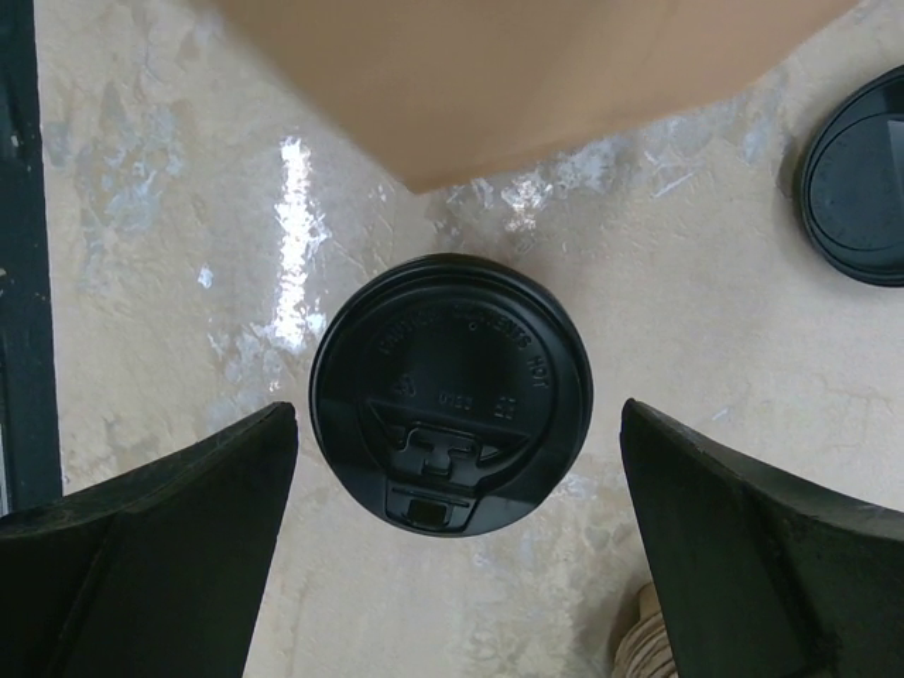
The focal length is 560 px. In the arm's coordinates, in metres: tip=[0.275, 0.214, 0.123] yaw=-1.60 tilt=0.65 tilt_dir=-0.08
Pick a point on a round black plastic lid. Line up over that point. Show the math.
Round black plastic lid: at (454, 387)
Going straight down, the gripper lands at: (456, 395)
Error right in the image ≈ -0.001 m
Error up in the image ≈ 0.003 m
Image right, in the arm's axes = (cos(yaw), sin(yaw)) = (cos(-1.60), sin(-1.60)) = (-0.029, -1.000)
Image up, in the arm's axes = (-sin(yaw), cos(yaw)) = (1.000, -0.029)
Move = error right · image right + error up · image up = -0.001 · (-0.029, -1.000) + 0.003 · (1.000, -0.029) = (0.003, 0.001) m
New position = tip + move = (0.275, 0.214) + (0.003, 0.001) = (0.278, 0.215) m
Length of the move = √(0.003² + 0.001²) = 0.003 m
Lined up to begin with (within 0.02 m)? 0.003 < 0.02, so yes
